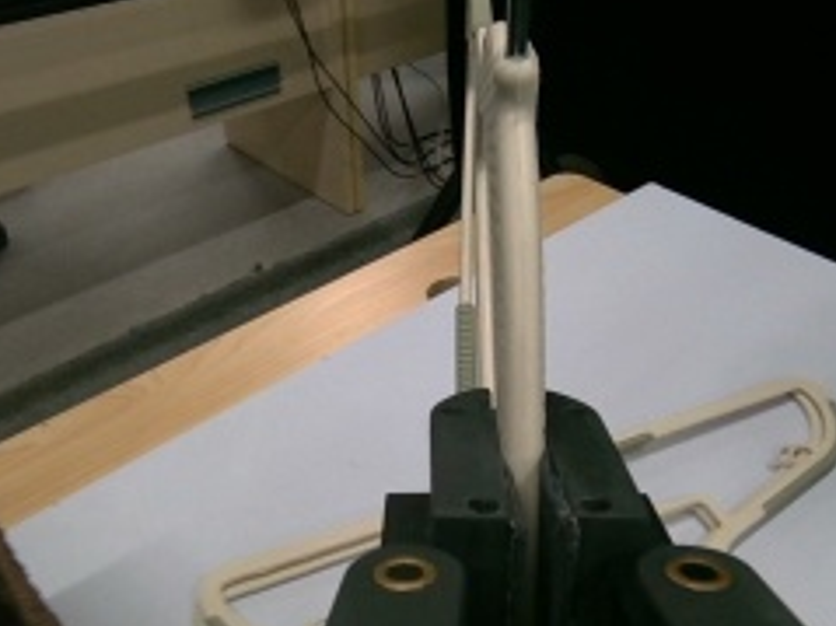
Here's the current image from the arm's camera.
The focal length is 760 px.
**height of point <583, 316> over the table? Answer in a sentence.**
Its height is 0.0cm.

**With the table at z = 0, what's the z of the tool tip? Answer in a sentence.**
I'd estimate 26.4cm.

